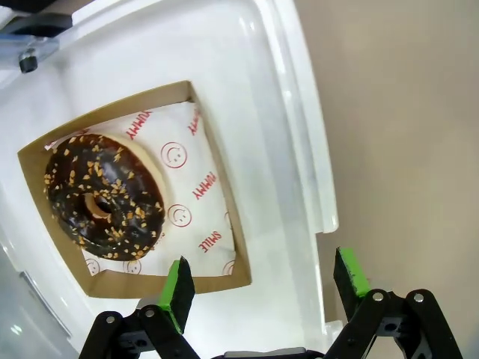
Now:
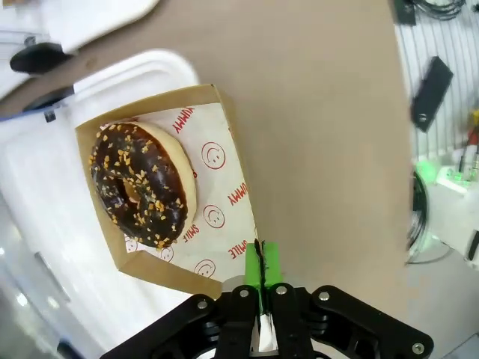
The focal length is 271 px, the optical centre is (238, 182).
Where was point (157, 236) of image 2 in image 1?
moved
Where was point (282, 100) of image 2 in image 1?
[414, 63]
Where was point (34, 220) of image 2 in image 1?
[19, 227]
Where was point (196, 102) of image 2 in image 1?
moved
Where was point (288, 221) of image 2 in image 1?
[397, 246]
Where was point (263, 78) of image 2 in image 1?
[390, 25]
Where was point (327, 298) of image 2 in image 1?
on the gripper
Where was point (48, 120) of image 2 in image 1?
[23, 66]
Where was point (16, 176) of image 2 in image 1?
out of view
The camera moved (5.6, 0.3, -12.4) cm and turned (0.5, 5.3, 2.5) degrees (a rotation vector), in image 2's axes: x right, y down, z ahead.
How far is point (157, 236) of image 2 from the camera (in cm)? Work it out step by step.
Same point in image 1: it moved, so can't triangulate
Depth by eye ≈ 17.3 cm
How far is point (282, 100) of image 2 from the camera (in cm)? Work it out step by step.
Same point in image 1: (414, 63)
Lens distortion: too large to triangulate
Depth by eye ≈ 28.1 cm
